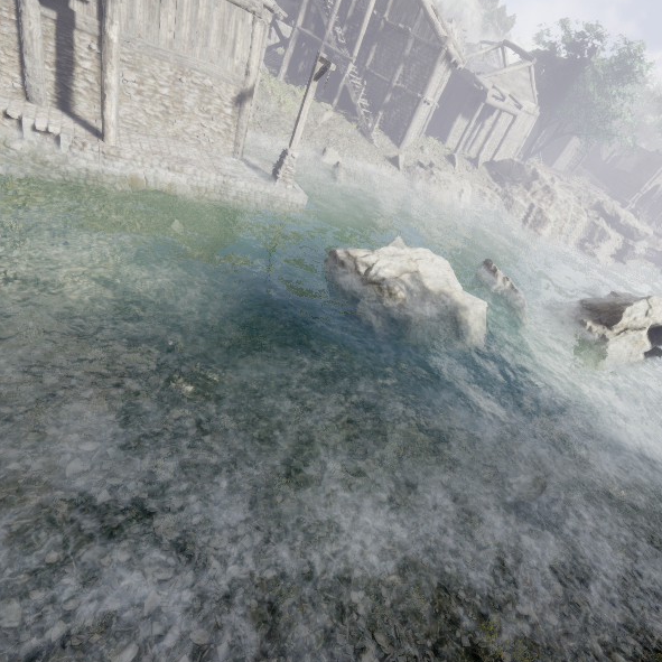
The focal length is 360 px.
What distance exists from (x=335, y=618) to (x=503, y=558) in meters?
3.54

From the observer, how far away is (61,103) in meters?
13.1

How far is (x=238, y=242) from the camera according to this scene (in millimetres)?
13100

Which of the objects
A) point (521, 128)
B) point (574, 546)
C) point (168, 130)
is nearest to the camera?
point (574, 546)

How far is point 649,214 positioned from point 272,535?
72.0m

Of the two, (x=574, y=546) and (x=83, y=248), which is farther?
(x=83, y=248)

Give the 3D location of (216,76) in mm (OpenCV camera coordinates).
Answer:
(-4501, -10050, 14411)

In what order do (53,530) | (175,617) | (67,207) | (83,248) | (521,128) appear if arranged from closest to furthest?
(175,617)
(53,530)
(83,248)
(67,207)
(521,128)

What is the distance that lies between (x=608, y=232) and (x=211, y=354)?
41.7 meters

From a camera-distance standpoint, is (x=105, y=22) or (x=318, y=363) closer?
(x=318, y=363)

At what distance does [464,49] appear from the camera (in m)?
39.4

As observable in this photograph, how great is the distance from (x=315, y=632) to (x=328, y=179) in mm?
20197

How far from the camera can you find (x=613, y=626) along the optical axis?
19.9 ft

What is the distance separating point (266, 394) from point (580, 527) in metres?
7.70

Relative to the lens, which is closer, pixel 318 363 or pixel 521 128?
pixel 318 363

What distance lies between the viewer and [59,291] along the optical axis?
8671 millimetres

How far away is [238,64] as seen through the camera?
14.4 metres

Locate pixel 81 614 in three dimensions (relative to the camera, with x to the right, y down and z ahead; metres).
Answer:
(-3.05, 3.47, 4.43)

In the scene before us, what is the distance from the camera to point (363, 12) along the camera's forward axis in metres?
25.0

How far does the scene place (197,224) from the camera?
43.0ft

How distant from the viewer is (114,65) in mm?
11292

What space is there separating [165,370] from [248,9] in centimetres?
1383

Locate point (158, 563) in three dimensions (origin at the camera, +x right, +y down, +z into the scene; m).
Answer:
(-2.43, 3.30, 5.09)
